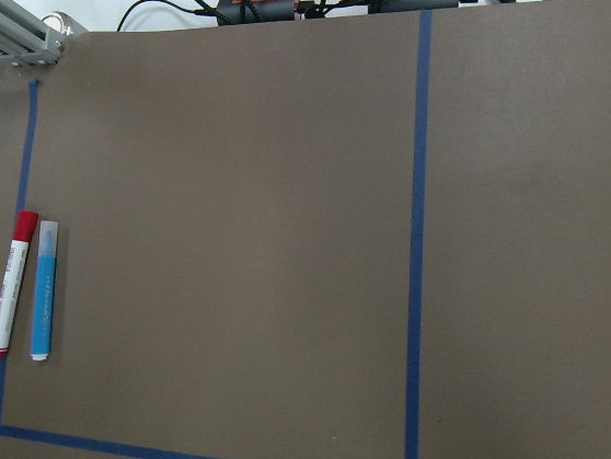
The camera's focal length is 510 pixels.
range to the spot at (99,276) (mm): 486
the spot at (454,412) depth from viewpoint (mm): 390
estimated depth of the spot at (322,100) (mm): 454
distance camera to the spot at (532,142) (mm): 403
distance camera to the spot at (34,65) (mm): 537
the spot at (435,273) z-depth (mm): 408
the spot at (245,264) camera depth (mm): 450
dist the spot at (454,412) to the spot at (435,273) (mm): 107
